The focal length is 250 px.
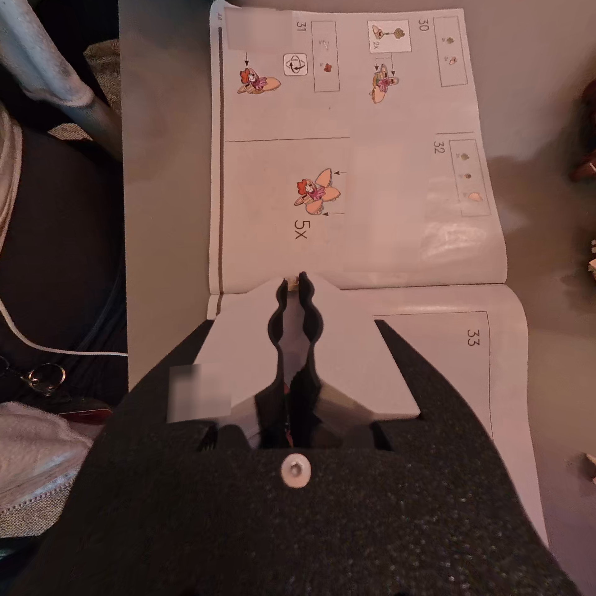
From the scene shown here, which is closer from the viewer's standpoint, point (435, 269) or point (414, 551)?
point (414, 551)

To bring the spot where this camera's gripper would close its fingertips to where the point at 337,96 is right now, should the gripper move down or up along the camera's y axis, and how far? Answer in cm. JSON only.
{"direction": "up", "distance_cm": 12.7}

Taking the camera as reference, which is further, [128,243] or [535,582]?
[128,243]

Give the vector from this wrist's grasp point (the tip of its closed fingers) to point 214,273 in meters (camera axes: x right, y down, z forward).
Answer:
(-0.049, -0.004, 0.009)

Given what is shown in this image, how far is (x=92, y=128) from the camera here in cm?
25.7

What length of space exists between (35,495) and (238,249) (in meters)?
0.222

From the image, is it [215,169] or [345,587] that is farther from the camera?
[215,169]

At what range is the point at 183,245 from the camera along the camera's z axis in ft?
0.511

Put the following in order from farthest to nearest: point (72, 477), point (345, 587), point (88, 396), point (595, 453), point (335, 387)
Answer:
point (88, 396) > point (72, 477) > point (595, 453) > point (335, 387) > point (345, 587)

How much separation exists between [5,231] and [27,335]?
0.082 metres

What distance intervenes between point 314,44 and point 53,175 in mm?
241

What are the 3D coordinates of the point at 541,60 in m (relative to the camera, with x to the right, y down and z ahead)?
(0.168, -0.163, 0.172)

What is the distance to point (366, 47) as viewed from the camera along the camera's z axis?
175 millimetres

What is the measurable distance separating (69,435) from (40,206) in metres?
0.187

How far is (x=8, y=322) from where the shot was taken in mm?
190

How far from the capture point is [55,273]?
207mm

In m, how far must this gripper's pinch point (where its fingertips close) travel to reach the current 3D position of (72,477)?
0.229

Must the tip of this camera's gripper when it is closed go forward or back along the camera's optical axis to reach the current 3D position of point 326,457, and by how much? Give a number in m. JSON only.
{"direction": "back", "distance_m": 0.092}

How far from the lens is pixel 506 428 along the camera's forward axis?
0.453ft

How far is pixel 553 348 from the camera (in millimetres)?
145

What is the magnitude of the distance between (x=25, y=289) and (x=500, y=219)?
1.129ft

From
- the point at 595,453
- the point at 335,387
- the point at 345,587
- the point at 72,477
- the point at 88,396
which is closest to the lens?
the point at 345,587

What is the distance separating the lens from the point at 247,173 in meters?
0.162

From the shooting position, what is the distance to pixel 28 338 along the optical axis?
20.2cm

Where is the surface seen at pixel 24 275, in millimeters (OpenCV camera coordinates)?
(-213, -18, 194)

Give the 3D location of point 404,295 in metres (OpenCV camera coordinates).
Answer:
(0.063, -0.002, 0.149)

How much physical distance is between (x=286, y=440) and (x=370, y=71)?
0.801ft
